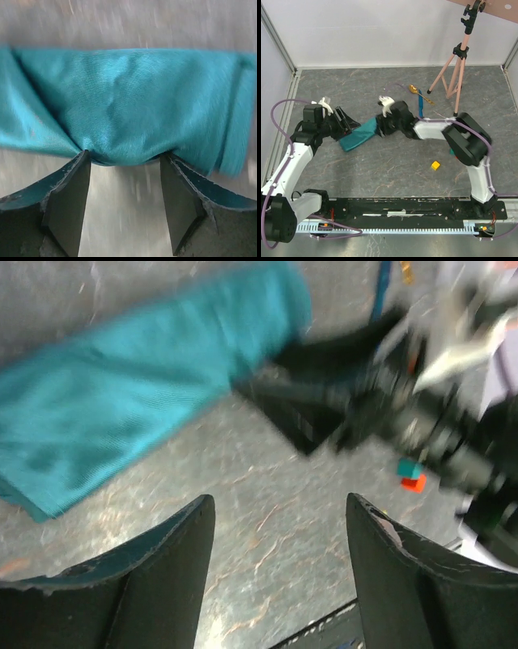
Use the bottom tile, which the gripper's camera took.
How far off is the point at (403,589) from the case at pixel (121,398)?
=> About 0.206 m.
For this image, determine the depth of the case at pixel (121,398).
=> About 0.229 m.
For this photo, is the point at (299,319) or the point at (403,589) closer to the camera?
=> The point at (403,589).
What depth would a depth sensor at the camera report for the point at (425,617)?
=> Depth: 0.062 m.
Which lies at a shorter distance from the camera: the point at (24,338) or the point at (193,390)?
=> Going with the point at (24,338).
